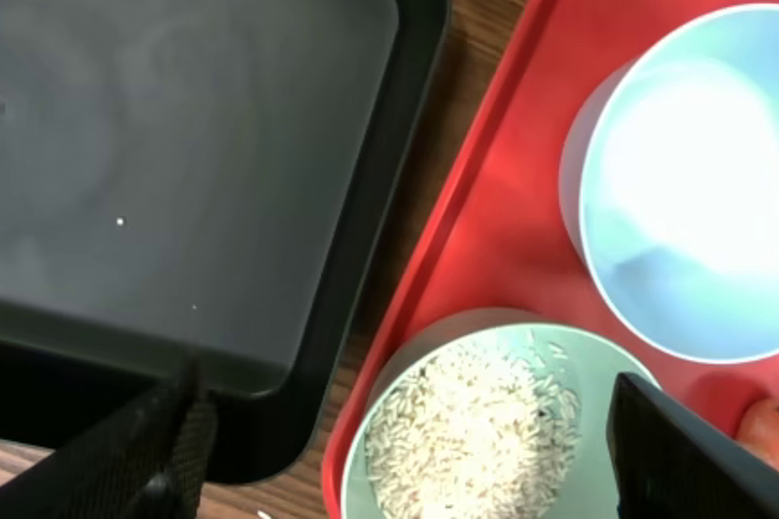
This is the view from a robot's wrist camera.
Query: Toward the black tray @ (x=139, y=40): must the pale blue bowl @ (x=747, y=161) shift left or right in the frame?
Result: Left.
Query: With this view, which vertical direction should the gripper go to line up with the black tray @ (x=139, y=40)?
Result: Up.
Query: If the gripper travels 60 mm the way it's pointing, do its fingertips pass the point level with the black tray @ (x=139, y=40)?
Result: No.
